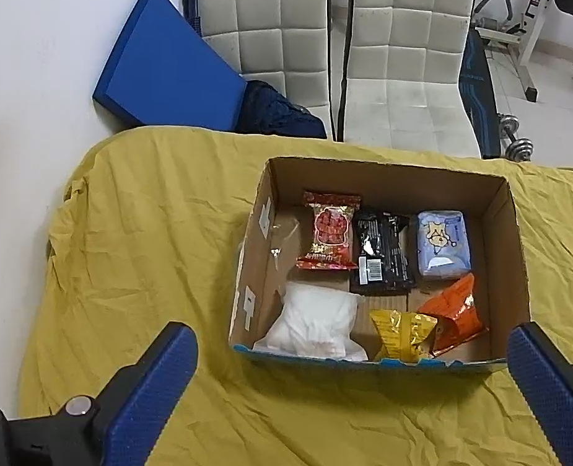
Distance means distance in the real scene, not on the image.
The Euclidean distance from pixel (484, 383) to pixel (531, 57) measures 95 inches.
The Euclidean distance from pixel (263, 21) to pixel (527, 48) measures 68 inches.
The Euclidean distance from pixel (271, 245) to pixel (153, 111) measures 17 inches.
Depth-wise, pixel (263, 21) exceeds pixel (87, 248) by 15 inches.
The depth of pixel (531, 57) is 76 inches.
